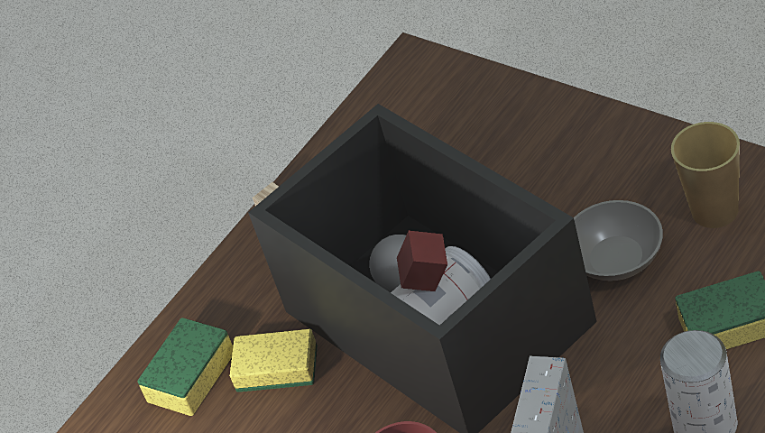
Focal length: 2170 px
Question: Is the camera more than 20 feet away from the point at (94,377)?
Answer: no

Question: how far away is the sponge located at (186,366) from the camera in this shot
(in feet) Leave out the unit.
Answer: 7.9

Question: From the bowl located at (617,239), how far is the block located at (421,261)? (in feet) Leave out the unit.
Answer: 0.9

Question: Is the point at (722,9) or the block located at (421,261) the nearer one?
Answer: block located at (421,261)

